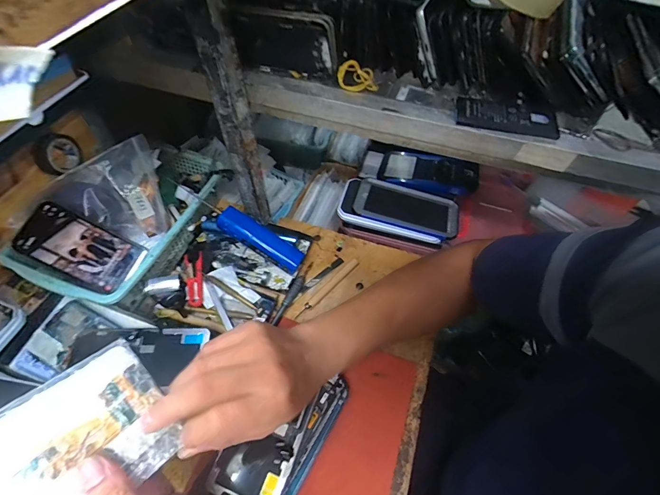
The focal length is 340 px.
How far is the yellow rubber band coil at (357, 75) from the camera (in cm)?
38.3
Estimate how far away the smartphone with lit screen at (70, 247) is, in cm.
43.9
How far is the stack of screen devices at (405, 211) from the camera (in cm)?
58.4
